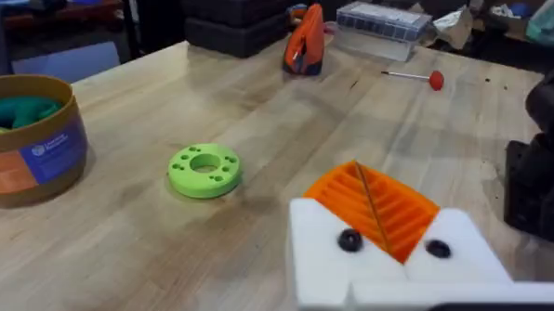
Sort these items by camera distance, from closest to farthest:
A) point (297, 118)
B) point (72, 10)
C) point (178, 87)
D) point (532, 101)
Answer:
point (532, 101), point (297, 118), point (178, 87), point (72, 10)

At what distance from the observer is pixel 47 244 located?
331 millimetres

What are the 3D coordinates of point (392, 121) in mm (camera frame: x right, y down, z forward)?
(195, -58, 573)

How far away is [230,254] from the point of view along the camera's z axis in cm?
33.6

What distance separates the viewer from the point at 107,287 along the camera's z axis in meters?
0.30

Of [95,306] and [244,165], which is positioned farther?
[244,165]

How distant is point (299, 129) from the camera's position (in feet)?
1.75

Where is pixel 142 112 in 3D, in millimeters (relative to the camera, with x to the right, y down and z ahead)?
(-215, -68, 543)

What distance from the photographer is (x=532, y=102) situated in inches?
14.98

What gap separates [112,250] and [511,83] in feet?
2.70

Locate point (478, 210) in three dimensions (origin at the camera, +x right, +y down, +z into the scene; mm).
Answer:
(245, 67, 413)

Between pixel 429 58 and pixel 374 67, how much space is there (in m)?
0.18

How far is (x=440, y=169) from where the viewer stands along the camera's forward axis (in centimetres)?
47.3

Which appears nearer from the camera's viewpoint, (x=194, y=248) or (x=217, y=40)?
(x=194, y=248)

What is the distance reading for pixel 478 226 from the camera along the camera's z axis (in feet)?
1.28

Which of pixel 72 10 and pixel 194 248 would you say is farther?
pixel 72 10

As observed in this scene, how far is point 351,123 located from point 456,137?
166 millimetres

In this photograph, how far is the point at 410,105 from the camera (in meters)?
0.62

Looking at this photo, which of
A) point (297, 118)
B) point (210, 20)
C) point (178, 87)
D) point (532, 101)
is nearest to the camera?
point (532, 101)

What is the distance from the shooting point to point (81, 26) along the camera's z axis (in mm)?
1432

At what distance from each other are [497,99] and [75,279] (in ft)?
2.45

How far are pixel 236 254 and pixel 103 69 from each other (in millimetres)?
1446

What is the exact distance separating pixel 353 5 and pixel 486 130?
18.87 inches
